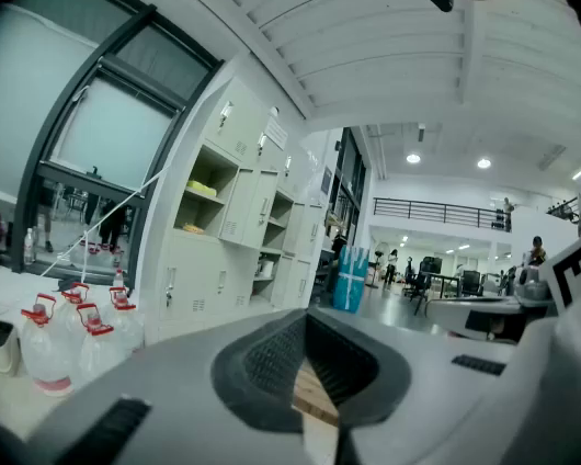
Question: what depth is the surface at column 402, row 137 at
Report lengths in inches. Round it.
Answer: 166

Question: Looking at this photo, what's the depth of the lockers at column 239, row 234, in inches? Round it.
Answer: 33

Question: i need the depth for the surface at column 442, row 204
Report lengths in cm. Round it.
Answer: 486

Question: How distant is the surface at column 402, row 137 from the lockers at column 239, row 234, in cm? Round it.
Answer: 603

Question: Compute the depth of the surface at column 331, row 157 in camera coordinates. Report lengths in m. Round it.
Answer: 2.80

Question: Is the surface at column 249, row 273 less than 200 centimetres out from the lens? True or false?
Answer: True

